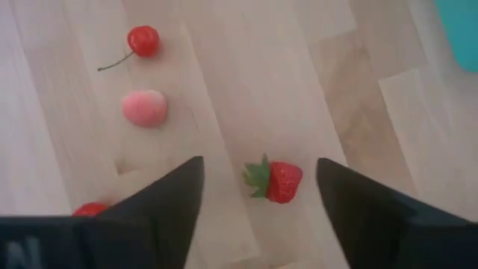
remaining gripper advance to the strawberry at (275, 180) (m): 0.06
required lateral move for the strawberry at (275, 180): right
